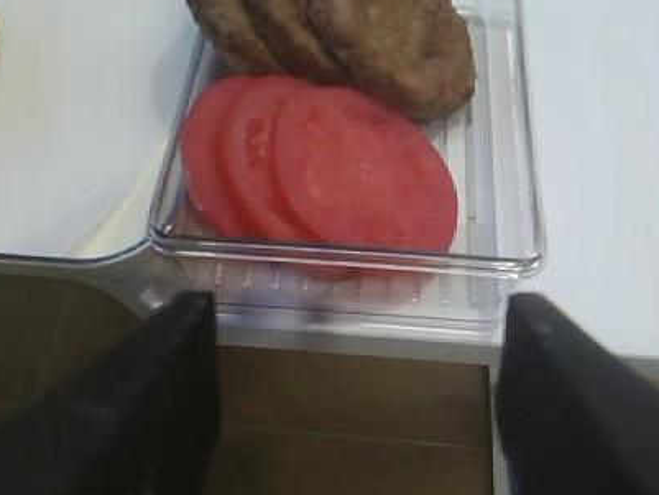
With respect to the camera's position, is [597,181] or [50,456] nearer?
[50,456]

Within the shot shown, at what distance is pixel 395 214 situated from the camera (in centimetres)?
30.1

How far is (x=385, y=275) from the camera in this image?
11.51 inches

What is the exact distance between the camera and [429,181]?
312 millimetres

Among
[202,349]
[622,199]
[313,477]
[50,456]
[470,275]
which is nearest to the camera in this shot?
[50,456]

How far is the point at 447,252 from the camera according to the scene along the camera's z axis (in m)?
0.283

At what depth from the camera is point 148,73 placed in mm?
368

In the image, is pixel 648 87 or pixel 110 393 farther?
pixel 648 87

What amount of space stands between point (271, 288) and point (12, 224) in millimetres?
109

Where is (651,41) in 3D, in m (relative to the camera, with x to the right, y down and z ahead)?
(0.161, -0.103, 0.390)

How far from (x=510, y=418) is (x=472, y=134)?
250 millimetres

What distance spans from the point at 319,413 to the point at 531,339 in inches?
39.67

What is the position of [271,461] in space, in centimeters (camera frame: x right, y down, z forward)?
(-7.3, 27.2, 105.8)

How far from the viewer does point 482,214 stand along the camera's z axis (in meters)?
0.327

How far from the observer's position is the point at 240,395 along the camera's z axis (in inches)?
43.63

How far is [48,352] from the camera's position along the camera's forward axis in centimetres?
113.6

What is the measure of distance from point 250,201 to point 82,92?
0.402 ft

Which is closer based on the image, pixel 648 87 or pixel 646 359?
pixel 646 359

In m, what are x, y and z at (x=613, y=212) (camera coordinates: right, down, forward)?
(0.121, -0.015, 0.336)

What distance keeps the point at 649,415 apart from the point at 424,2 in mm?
287

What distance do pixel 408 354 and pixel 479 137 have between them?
0.103m

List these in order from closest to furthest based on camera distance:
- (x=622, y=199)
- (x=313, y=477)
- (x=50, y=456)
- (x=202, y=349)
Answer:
1. (x=50, y=456)
2. (x=202, y=349)
3. (x=622, y=199)
4. (x=313, y=477)

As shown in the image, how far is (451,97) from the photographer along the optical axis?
0.329m
